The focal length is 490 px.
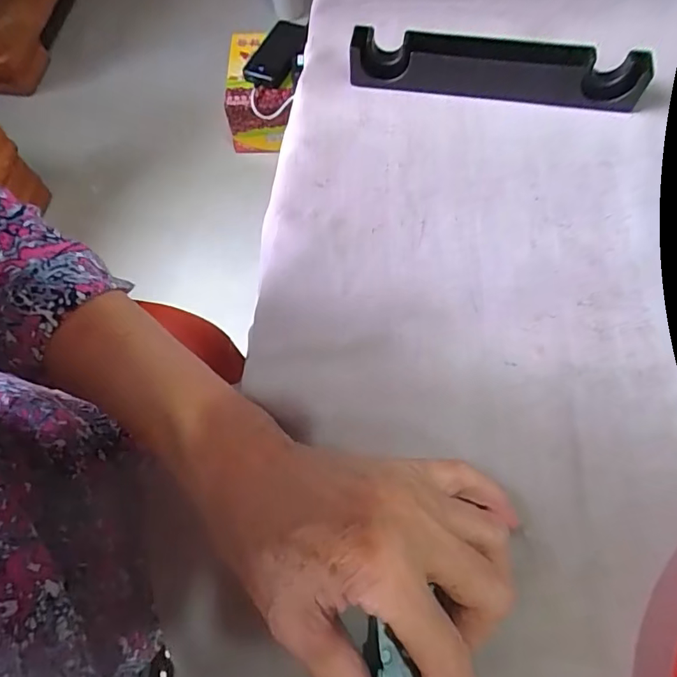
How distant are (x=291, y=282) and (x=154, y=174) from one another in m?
1.01

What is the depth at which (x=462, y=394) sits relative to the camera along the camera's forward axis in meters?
0.26

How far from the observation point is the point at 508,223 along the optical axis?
307mm

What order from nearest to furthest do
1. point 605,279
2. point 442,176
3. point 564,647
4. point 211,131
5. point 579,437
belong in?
1. point 564,647
2. point 579,437
3. point 605,279
4. point 442,176
5. point 211,131

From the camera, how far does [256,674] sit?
211 millimetres

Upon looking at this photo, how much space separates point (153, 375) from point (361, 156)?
207 millimetres

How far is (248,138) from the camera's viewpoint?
3.324 feet

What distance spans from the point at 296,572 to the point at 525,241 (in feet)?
0.75

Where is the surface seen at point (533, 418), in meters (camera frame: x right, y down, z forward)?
(0.102, 0.042, 0.257)

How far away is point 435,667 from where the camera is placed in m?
0.17

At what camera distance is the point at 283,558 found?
18.3 centimetres

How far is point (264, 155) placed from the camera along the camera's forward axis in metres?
1.03

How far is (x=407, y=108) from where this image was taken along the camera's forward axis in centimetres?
35.1

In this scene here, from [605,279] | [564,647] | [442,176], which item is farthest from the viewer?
[442,176]

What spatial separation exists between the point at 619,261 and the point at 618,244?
0.042ft

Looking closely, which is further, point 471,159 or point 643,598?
point 471,159

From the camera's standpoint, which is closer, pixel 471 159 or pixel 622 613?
pixel 622 613

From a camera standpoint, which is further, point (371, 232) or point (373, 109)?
point (373, 109)

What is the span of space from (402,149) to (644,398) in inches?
8.38

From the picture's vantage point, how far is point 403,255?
0.30 m

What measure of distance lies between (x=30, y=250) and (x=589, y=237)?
31.5cm

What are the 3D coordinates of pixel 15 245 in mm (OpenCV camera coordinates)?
(-164, -48, 249)

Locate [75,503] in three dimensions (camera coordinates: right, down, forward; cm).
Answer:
(-15.1, 9.5, 28.2)
